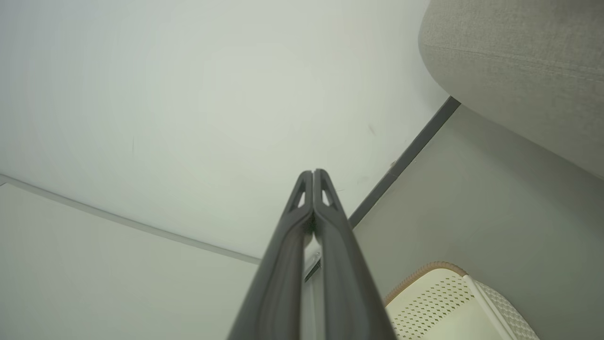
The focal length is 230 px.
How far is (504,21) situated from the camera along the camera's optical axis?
0.243m

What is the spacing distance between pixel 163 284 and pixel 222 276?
22.2cm

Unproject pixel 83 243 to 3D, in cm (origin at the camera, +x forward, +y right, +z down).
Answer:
(81.9, -78.5, 20.1)

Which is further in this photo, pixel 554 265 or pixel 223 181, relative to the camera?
pixel 223 181

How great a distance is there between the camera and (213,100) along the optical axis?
68.8 cm

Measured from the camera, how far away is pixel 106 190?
0.856 metres

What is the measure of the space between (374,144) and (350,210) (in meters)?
0.297

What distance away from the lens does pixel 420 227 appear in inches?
27.65

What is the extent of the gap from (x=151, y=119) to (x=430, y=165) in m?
0.879

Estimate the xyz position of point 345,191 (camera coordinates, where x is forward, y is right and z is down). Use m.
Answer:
(0.908, 0.166, 0.015)

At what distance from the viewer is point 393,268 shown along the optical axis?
740 millimetres

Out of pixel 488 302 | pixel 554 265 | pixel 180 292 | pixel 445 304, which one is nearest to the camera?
pixel 488 302

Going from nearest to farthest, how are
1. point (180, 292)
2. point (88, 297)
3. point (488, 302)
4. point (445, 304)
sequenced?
point (488, 302) < point (445, 304) < point (88, 297) < point (180, 292)

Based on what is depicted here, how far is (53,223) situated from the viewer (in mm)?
808

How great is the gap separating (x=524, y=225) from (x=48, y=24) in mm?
1194

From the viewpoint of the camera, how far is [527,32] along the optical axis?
220 mm

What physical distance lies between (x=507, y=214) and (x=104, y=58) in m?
1.055

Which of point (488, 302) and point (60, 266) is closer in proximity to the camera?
point (488, 302)

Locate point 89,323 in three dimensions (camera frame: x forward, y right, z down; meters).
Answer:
(0.661, -0.626, 0.401)

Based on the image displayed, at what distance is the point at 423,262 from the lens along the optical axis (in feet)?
2.132

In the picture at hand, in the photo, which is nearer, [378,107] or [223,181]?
[378,107]

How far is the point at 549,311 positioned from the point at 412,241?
34.7 centimetres

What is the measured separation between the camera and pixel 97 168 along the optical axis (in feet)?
2.612
